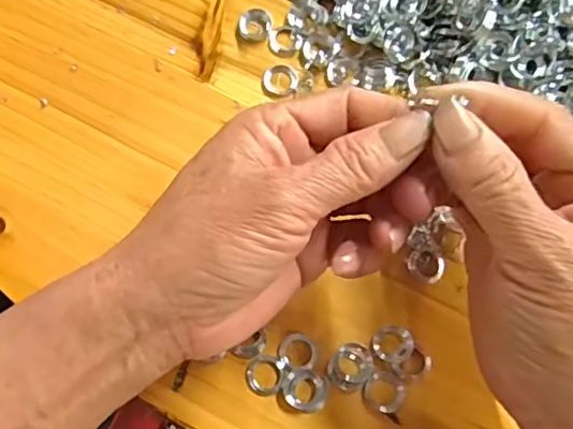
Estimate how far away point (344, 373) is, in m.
0.261
